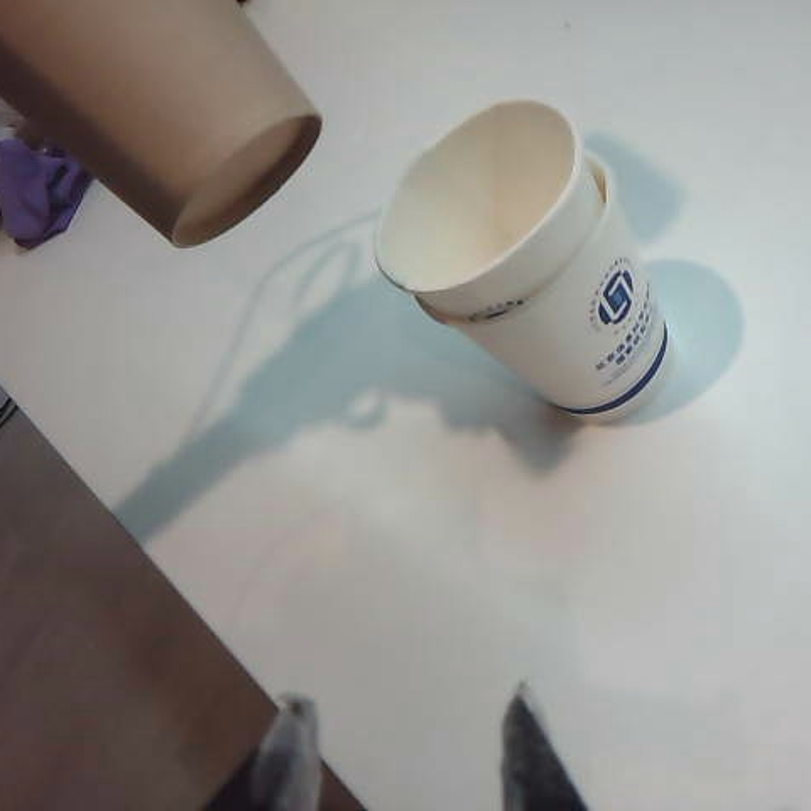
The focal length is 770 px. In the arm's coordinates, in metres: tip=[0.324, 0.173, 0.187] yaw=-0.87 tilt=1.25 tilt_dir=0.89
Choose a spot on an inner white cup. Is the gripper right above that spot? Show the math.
Inner white cup: pixel (494, 210)
Going straight down, the gripper lands: below the picture
Gap right in the picture: about -0.032 m
Gap up in the picture: about 0.188 m
Picture right, in the arm's axes = (cos(yaw), sin(yaw)) = (cos(-0.87), sin(-0.87)) = (0.645, -0.764)
Picture up, in the arm's axes = (-sin(yaw), cos(yaw)) = (0.764, 0.645)
Move = gap right * picture right + gap up * picture up = -0.032 * (0.645, -0.764) + 0.188 * (0.764, 0.645) = (0.123, 0.146) m
Goal = tip + move = (0.324, 0.173) + (0.123, 0.146) = (0.447, 0.319) m
Distance to move = sqrt(0.123^2 + 0.146^2) = 0.191 m
Lined up (within 0.02 m)? 0.191 >= 0.02, so no
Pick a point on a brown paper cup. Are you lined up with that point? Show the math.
Brown paper cup: pixel (166, 93)
Going straight down, the gripper lands: below the picture
Gap right in the picture: about -0.063 m
Gap up in the picture: about 0.138 m
Picture right, in the arm's axes = (cos(yaw), sin(yaw)) = (cos(-0.87), sin(-0.87)) = (0.645, -0.764)
Picture up, in the arm's axes = (-sin(yaw), cos(yaw)) = (0.764, 0.645)
Move = gap right * picture right + gap up * picture up = -0.063 * (0.645, -0.764) + 0.138 * (0.764, 0.645) = (0.065, 0.137) m
Goal = tip + move = (0.324, 0.173) + (0.065, 0.137) = (0.389, 0.310) m
Distance to move = sqrt(0.065^2 + 0.137^2) = 0.152 m
Lined up (within 0.02 m)? 0.152 >= 0.02, so no
